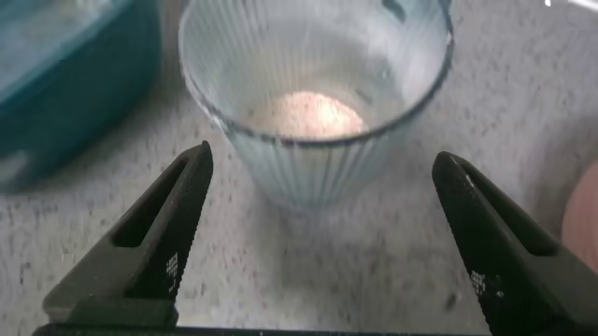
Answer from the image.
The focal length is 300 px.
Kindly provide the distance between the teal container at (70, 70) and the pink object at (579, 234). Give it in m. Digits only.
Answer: 0.248
